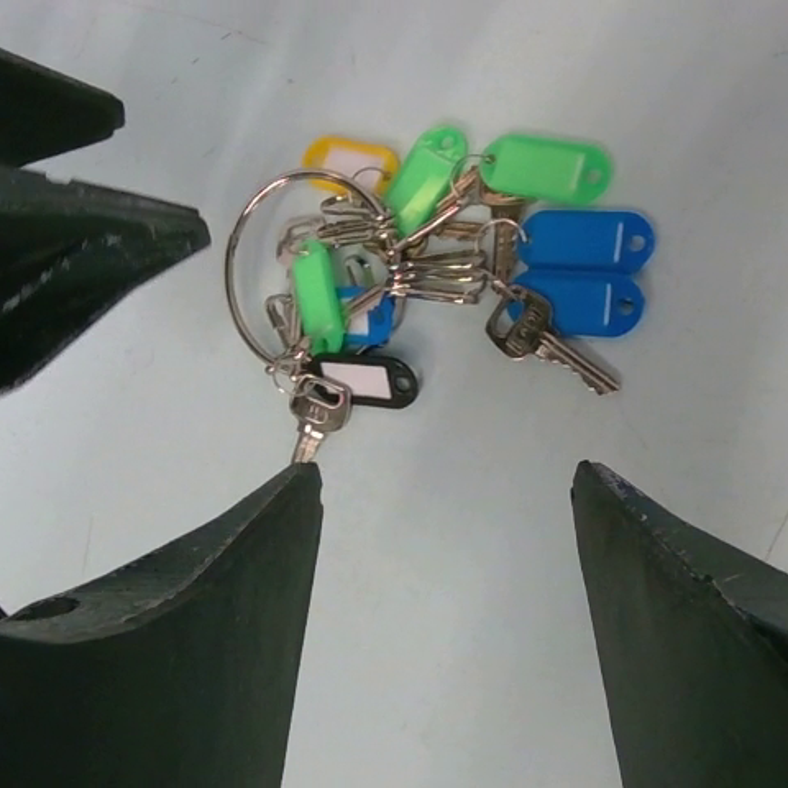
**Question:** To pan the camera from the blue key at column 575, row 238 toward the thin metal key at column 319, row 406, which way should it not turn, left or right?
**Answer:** Right.

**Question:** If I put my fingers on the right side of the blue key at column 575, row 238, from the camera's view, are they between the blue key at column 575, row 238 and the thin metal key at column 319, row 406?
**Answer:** No.

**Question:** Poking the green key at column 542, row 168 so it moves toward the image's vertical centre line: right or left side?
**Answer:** Right.

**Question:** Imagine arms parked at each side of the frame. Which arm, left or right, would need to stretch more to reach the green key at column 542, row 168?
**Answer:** Left.

